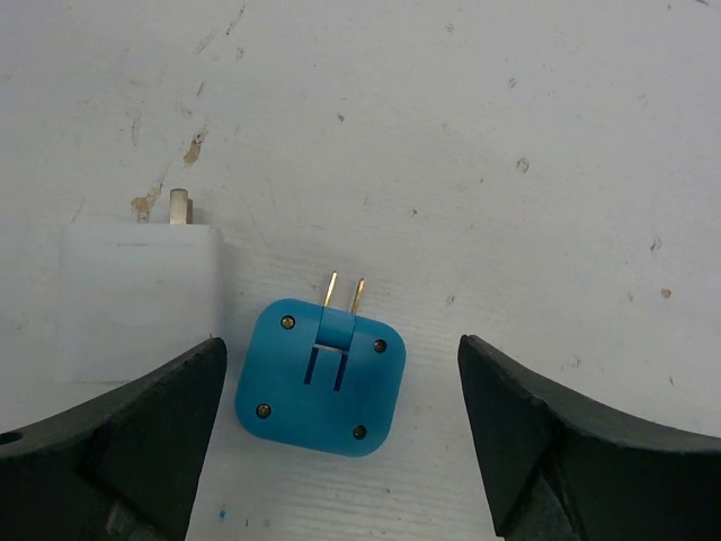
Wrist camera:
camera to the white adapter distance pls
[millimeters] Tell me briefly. About 151 millimeters.
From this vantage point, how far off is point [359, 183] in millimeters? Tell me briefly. That's 208 millimeters.
